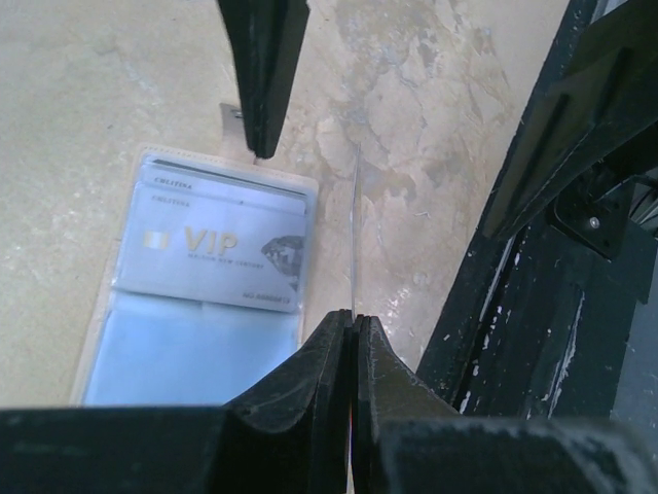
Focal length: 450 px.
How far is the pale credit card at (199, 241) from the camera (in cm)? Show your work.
Real size: about 9.1 cm
Edges: (124, 232), (304, 255)
Size in pixels = sqrt((304 - 124)^2 + (255 - 232)^2) = 181 px
Distance from the camera = focal length * real size / size in pixels = 450 * 9.1 / 181 = 22.6 cm
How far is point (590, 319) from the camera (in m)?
0.331
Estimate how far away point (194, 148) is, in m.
0.259
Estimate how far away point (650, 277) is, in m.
0.369
